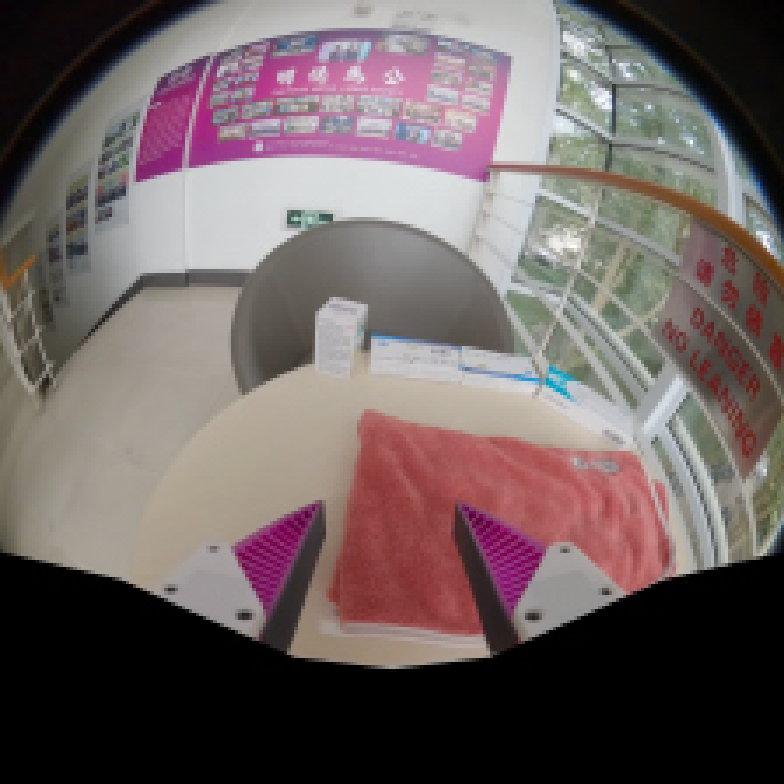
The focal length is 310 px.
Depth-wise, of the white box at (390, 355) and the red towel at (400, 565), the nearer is the red towel.
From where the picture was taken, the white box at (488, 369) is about 36.7 centimeters away.
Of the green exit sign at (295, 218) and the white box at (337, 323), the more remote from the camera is the green exit sign.
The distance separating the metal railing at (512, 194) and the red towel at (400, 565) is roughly 217.6 centimeters.
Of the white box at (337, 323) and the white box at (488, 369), the white box at (488, 369) is less tall.
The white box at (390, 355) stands 1.6 centimeters high.
